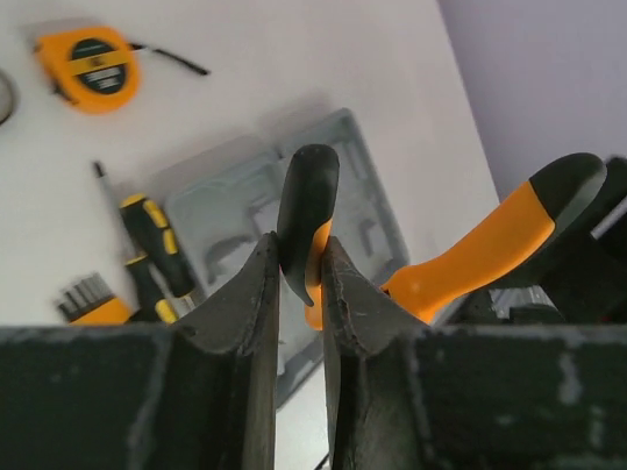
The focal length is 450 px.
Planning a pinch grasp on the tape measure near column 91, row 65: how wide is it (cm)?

I'd put it at 5.9 cm.

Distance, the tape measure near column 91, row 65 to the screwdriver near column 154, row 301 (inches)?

Roughly 6.6 in in a straight line.

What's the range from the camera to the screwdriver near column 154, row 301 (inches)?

12.5 in from the camera.

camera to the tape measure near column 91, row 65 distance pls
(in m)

It's 0.308 m away.

